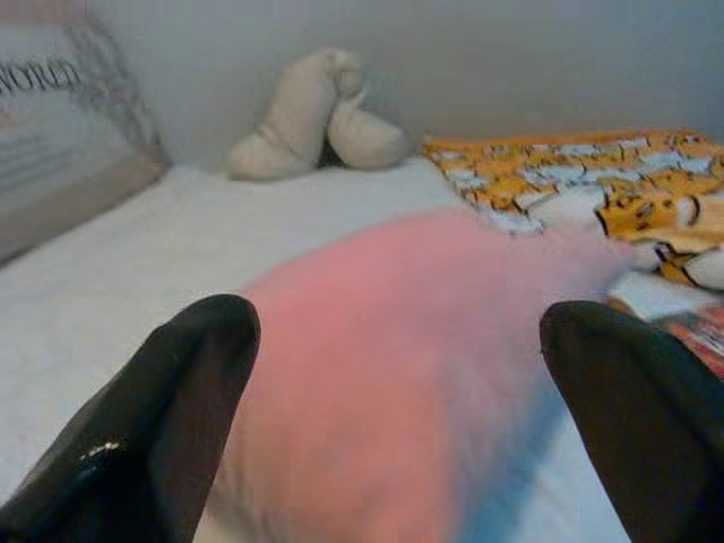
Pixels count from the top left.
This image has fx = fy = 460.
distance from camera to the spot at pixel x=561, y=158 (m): 1.08
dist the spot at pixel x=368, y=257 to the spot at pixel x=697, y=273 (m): 0.43
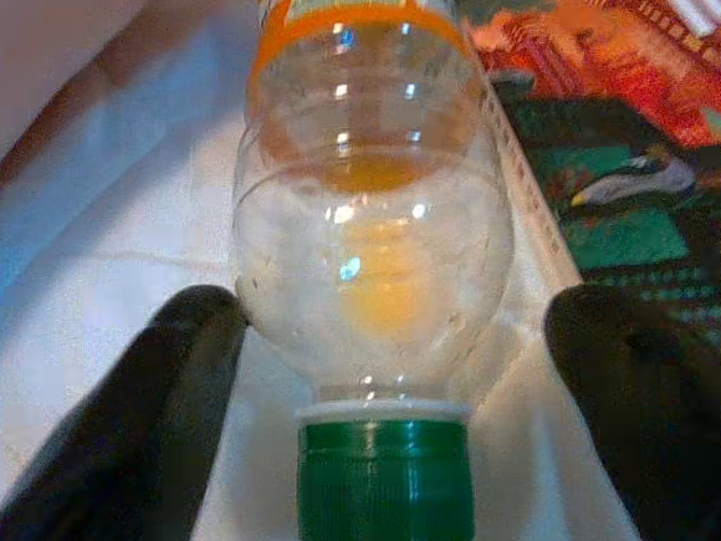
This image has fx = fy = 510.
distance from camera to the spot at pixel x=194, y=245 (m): 0.13
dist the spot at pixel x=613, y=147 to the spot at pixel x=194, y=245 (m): 0.11
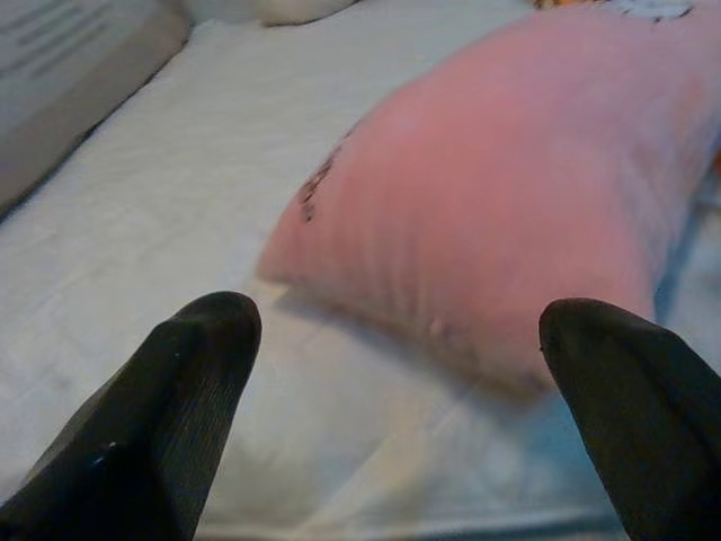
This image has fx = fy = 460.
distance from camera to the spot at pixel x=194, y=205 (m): 0.51
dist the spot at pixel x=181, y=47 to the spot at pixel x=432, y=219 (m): 1.03
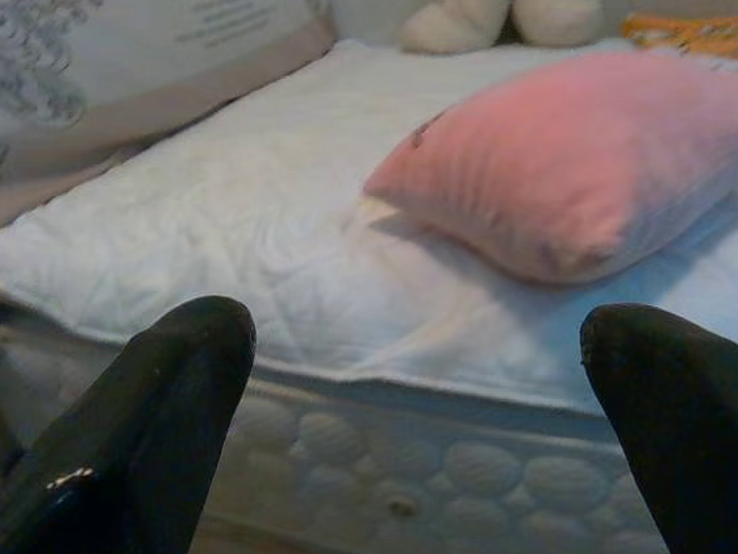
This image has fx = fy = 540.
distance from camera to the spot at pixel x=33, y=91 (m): 0.67
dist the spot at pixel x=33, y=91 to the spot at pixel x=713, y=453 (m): 0.80
